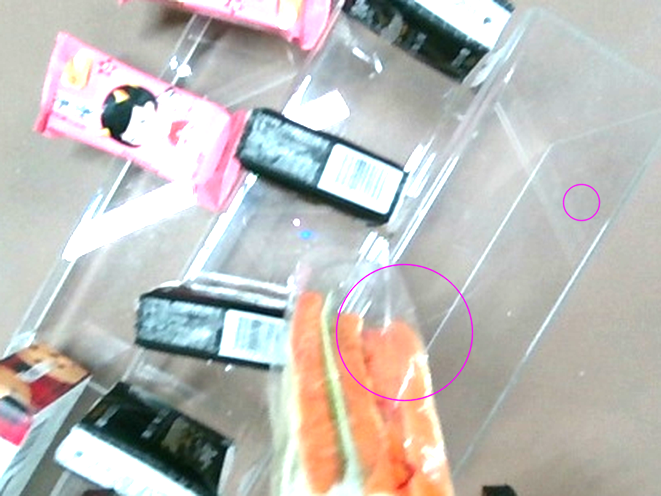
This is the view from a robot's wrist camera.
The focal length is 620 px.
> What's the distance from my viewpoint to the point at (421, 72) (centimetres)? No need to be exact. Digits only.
41
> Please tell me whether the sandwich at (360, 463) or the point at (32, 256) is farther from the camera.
point at (32, 256)
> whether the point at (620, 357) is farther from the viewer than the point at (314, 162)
Yes.
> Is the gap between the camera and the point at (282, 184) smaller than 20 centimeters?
No.
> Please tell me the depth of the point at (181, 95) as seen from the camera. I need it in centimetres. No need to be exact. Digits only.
35
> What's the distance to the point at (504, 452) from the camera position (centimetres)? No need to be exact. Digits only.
41
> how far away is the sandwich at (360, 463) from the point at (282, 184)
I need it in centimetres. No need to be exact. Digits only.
14
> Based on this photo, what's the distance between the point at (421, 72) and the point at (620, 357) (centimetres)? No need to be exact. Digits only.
23
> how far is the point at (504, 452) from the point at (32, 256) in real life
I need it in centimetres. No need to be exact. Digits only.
35
